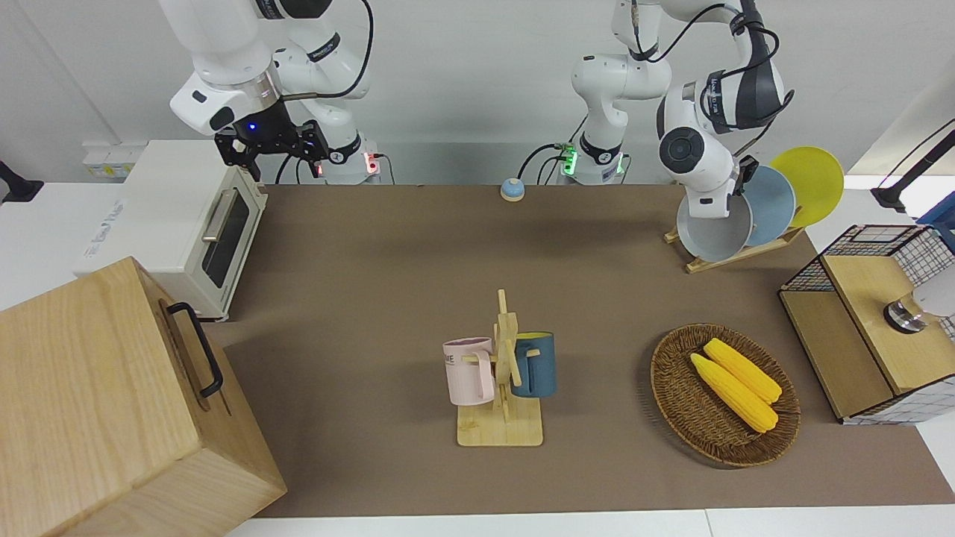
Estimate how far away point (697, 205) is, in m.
0.85
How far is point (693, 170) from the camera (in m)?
0.73
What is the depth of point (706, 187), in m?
0.81
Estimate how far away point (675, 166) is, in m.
0.74
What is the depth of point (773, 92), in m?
0.68
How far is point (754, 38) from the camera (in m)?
0.71
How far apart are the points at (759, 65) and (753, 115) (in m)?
0.07
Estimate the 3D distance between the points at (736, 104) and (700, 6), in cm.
19.9
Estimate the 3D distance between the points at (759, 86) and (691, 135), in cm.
11.3
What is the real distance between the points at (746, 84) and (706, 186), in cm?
17.3
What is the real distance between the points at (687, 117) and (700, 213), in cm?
19.6
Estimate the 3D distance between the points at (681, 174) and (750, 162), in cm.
26.3
